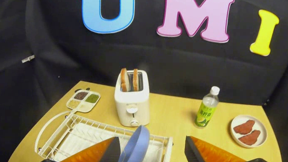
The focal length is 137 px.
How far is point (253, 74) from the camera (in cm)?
69.4
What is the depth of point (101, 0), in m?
0.53
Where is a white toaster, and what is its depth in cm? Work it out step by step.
Location: (132, 102)
Opposite edges: (115, 98), (148, 98)
Size in the image = 148 - 115 = 33 px
Physical size ≈ 11.6 cm
Depth = focal length · physical size / size in the image = 137 · 11.6 / 33 = 48.2 cm
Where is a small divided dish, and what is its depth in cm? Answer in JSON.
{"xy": [83, 100], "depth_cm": 64.0}
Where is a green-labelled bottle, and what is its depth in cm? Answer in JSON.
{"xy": [207, 108], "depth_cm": 47.5}
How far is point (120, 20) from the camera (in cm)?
59.8
